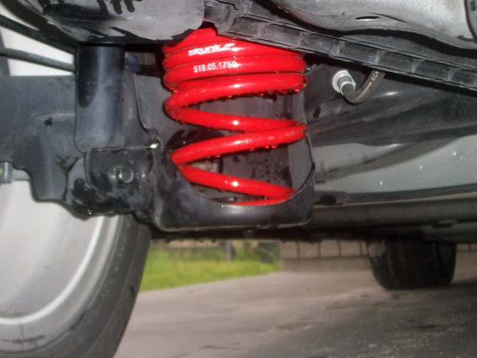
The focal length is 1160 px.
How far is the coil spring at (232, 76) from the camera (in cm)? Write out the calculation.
Opposite edges: (240, 40), (241, 205)
Physical size ≈ 12.3 cm
Size in pixels = √((241 - 240)² + (205 - 40)²) = 165 px
Depth = focal length × physical size / size in pixels = 1160 × 12.3 / 165 = 86.5 cm
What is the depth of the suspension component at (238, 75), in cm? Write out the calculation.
Opposite edges: (238, 39), (238, 204)
Physical size ≈ 12.3 cm
Size in pixels = 204 - 39 = 165 px
Depth = focal length × physical size / size in pixels = 1160 × 12.3 / 165 = 86.5 cm
